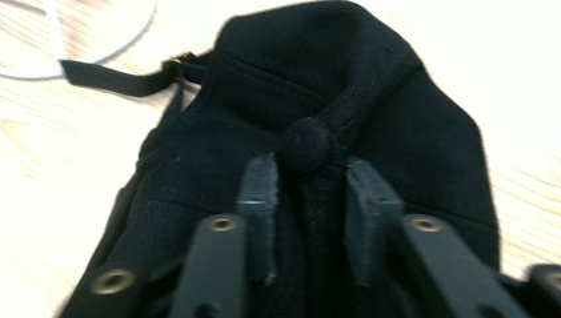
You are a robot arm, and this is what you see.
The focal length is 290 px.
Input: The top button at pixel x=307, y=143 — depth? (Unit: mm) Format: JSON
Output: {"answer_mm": 96}
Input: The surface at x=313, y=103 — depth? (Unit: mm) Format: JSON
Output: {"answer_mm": 133}
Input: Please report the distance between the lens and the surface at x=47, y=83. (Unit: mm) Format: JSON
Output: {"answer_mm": 199}
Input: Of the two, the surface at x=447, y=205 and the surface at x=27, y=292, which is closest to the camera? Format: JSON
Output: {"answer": "surface at x=447, y=205"}
